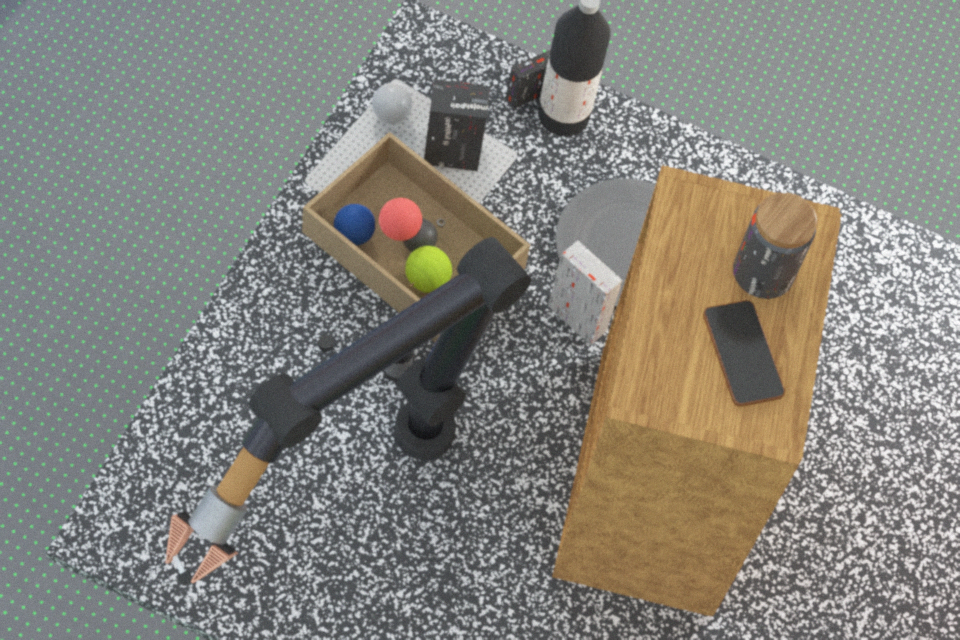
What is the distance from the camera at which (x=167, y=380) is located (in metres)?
3.028

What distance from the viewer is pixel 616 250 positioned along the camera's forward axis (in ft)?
10.530

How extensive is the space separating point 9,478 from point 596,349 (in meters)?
1.373

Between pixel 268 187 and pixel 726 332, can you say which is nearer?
pixel 726 332

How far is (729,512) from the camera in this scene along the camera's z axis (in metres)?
2.613

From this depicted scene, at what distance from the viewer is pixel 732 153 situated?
10.914 feet

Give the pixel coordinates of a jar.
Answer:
(775, 245)

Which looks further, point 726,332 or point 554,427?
point 554,427

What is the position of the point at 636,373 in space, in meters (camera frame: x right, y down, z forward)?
(0.196, 0.067, 2.493)

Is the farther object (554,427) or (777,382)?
(554,427)

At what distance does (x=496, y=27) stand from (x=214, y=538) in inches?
82.00

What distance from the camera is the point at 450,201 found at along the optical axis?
125.58 inches

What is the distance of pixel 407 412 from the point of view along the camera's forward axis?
300.1 centimetres

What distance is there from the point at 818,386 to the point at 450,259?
2.017 ft

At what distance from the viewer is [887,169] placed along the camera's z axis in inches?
175.00

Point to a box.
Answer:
[456,124]

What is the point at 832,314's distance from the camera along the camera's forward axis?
10.481 feet

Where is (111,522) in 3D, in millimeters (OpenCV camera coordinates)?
(-539, 296, 2910)

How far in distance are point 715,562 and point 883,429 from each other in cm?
48.8
